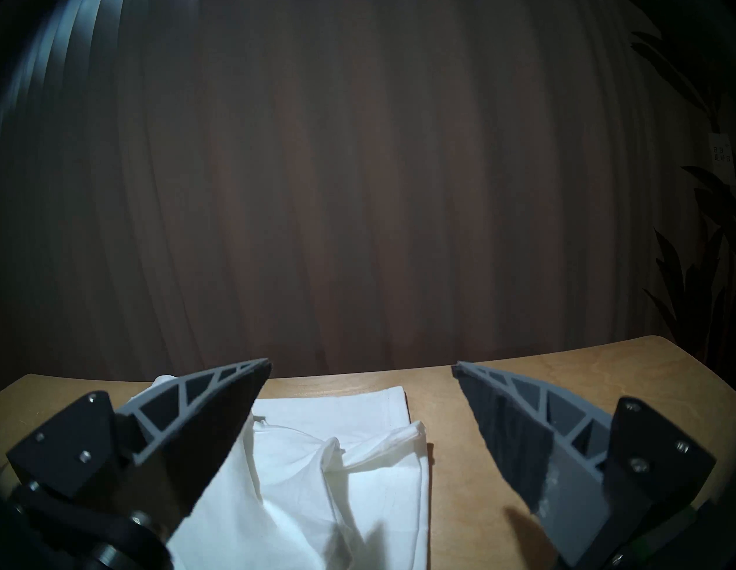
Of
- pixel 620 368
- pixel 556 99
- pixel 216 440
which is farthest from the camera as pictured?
pixel 556 99

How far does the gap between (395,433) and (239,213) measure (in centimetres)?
80.4

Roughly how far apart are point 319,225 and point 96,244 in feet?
3.062

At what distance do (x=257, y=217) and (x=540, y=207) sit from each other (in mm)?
797

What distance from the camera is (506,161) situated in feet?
2.315

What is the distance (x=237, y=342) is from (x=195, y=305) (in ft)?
0.645

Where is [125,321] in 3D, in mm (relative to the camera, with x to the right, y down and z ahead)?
(-974, 148, 1004)

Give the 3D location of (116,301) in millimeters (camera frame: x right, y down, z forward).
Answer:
(-998, 65, 984)

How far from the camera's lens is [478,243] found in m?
0.769

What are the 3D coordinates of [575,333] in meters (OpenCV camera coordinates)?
(0.630, 0.148, 0.804)

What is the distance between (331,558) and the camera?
12.7 centimetres

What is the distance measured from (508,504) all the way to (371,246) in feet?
2.274

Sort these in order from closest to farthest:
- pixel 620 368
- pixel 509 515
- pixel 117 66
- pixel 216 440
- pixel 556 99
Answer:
pixel 216 440
pixel 509 515
pixel 620 368
pixel 556 99
pixel 117 66

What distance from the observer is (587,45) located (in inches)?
23.19

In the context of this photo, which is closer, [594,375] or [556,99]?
[594,375]

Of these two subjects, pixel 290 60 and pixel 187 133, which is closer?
pixel 290 60

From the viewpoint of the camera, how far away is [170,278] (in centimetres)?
92.9

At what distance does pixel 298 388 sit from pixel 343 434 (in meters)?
0.109

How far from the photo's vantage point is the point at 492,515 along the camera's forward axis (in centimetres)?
15.9

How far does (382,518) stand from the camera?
16.8 cm

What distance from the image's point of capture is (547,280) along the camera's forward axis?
0.773 meters

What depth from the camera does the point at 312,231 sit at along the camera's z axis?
80.9 centimetres

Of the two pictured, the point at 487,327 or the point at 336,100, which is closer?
the point at 336,100
